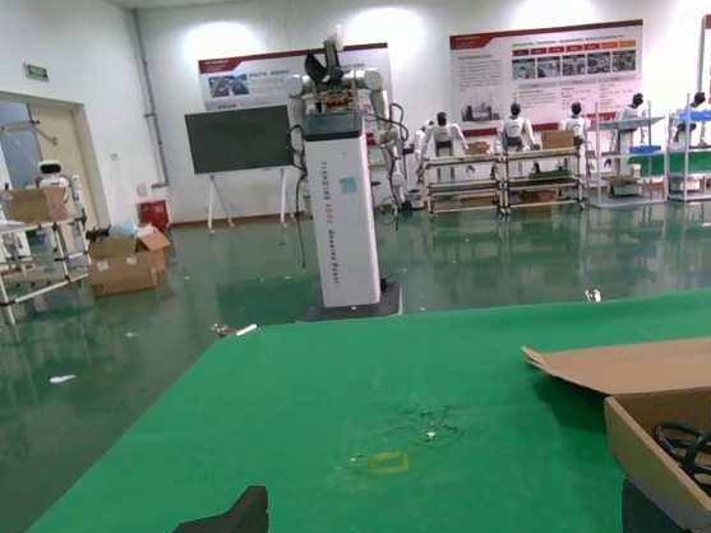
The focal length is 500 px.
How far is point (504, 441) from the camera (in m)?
0.530
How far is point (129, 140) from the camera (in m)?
6.359
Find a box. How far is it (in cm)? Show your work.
Position in the image: (41, 205)
Edges: (33, 188), (35, 223)
Size in the image = sqrt((35 - 33)^2 + (223 - 188)^2) = 35 px
Real size ≈ 29.4 cm
Depth = focal length * real size / size in the image = 500 * 29.4 / 35 = 420.0 cm
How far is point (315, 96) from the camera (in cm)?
278.9
